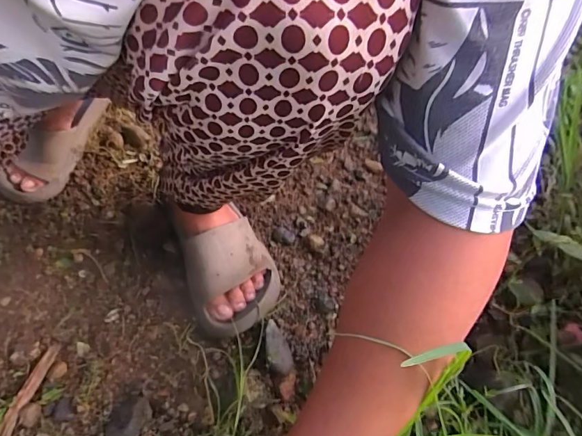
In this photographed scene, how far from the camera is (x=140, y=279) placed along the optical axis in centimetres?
51.6

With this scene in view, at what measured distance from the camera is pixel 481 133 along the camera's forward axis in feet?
0.690

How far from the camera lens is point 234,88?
0.199 m

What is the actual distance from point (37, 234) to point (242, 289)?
307 mm

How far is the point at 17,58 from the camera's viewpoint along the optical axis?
0.217 m

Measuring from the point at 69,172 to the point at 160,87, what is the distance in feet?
1.595

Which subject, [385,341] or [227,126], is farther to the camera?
[385,341]

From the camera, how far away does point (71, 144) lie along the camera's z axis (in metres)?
0.610

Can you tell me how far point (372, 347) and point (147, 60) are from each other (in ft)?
0.671

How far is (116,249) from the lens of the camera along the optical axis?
54.6 centimetres

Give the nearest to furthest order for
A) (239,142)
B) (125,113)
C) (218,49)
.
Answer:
(218,49) → (239,142) → (125,113)

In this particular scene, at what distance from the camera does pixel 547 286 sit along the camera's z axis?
1.865 feet

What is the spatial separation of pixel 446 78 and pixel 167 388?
408 millimetres

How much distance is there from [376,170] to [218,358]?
380 millimetres

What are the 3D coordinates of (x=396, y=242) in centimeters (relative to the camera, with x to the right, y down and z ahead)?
(6.5, 1.6, 26.7)

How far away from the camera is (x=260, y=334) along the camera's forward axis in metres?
0.478

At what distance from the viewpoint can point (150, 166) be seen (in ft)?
2.071

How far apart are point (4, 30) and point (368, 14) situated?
0.584 feet

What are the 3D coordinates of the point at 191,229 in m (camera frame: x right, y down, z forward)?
(-0.124, 0.015, 0.504)

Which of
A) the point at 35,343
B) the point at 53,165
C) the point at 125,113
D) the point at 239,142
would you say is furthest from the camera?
the point at 125,113

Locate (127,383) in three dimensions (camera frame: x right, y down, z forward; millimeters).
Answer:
(-185, 187, 442)

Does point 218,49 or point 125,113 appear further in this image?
point 125,113

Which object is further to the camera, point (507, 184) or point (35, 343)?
point (35, 343)
